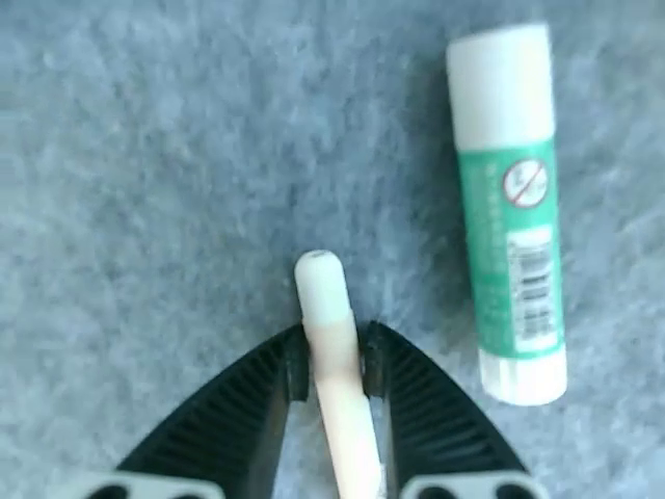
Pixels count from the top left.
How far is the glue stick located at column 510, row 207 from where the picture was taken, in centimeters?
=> 9.5 cm.
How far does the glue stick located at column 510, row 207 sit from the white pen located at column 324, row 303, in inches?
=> 1.8 in.
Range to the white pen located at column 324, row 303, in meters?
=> 0.108 m.
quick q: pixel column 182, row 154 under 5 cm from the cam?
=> No.
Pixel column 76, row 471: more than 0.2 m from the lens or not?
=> No.
